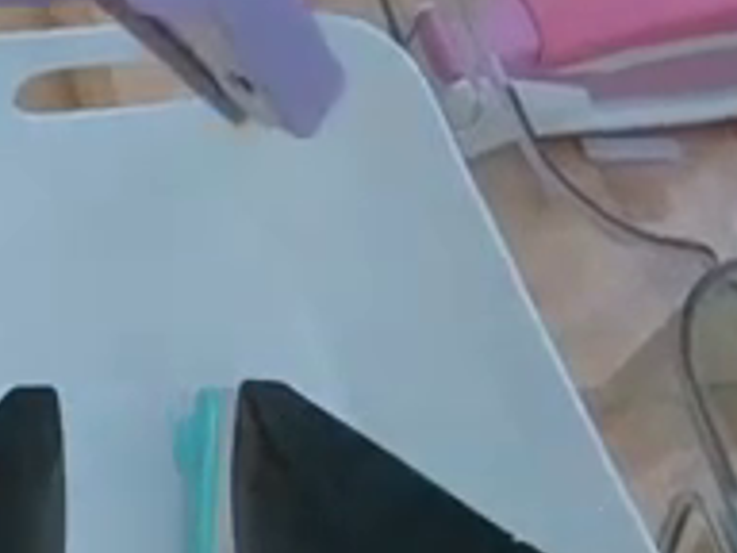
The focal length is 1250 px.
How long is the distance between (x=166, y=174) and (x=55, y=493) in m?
0.267

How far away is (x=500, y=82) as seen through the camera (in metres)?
0.295

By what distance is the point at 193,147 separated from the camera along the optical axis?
344 mm

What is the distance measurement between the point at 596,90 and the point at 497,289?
14.0cm

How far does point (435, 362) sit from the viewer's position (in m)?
0.330

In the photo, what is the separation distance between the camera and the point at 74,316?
33.7 centimetres

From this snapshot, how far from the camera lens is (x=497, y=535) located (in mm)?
82

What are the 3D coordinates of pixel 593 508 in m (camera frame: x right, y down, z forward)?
(0.046, 0.050, 0.294)

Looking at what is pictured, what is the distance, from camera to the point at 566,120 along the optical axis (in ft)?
1.419

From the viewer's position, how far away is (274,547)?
0.309ft

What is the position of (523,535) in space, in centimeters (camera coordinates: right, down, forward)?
(3.4, 6.0, 31.2)

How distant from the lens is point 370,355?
0.353 m

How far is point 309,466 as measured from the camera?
0.090 m

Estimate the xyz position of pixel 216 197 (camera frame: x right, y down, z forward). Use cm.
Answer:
(-4.4, -2.3, 36.2)

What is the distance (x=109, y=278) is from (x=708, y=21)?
199mm
